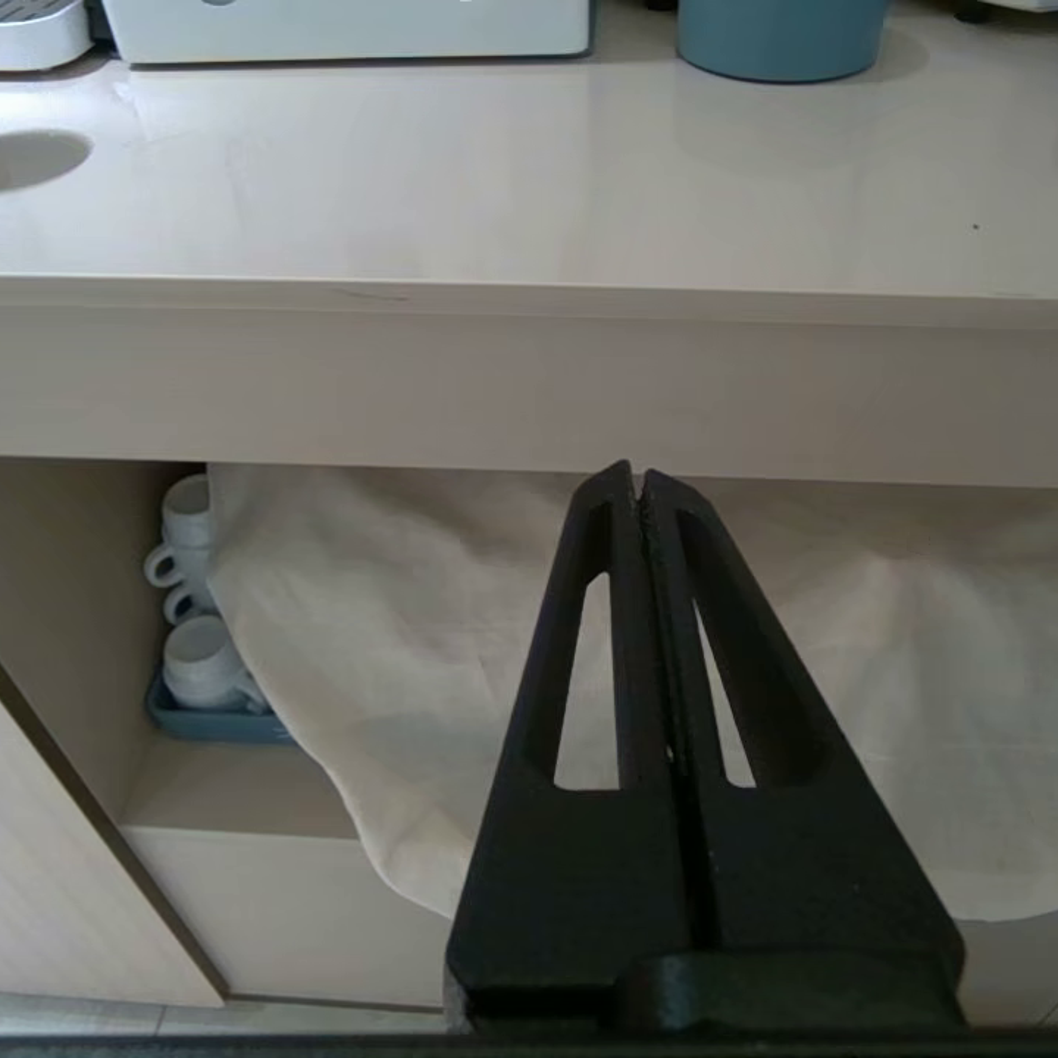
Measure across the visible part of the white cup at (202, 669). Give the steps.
Physical span ≈ 7.7 cm
Opposite edges: (180, 625), (223, 708)
Span in pixels = √((223 - 180)² + (708 - 625)²) = 93 px
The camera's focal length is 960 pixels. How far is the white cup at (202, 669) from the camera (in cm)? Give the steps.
Depth = focal length · physical span / span in pixels = 960 · 7.7 / 93 = 79.5 cm
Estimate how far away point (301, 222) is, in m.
0.42
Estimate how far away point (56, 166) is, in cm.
47.5
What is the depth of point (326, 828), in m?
0.75
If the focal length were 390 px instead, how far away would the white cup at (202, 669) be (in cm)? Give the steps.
Depth = focal length · physical span / span in pixels = 390 · 7.7 / 93 = 32.3 cm
